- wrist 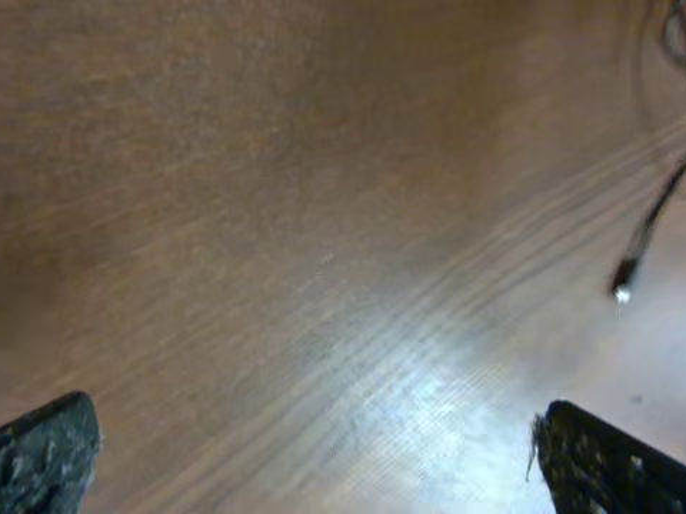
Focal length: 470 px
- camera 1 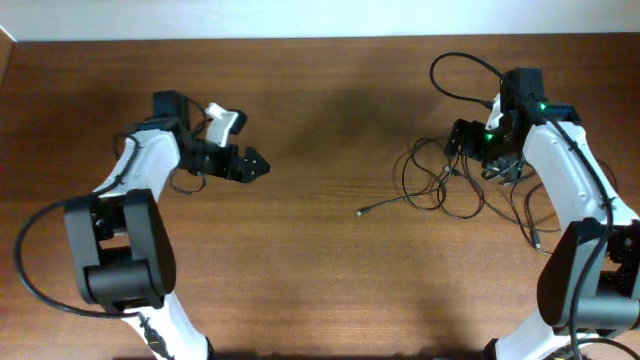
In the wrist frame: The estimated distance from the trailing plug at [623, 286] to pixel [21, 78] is 12.0 inches.
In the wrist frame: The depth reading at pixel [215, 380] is 5.7 inches.
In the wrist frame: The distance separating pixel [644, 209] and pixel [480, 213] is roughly 5.8 inches.
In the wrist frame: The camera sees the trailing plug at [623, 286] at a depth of 10.9 inches.
